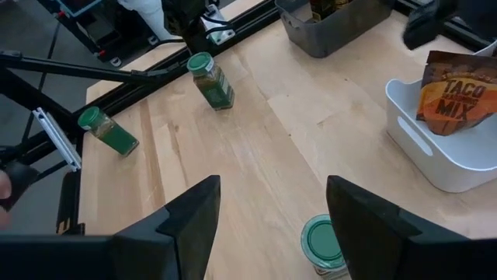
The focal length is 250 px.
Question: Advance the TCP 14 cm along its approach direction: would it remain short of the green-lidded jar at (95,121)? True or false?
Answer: True.

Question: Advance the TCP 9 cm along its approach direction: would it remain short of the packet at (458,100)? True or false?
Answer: True.

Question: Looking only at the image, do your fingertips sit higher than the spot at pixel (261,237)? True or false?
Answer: True.

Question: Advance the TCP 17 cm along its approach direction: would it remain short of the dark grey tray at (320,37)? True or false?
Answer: True.

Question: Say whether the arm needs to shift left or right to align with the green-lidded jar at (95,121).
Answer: Left.

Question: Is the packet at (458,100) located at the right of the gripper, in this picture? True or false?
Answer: True.

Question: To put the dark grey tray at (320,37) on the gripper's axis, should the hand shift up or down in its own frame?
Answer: Up.

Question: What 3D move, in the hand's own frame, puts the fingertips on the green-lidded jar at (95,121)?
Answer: 11.2 in to the left / 2.7 in down / 13.0 in forward.

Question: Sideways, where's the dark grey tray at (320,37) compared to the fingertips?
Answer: 4.3 in to the right.

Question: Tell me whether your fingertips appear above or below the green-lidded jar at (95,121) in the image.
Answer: Below.

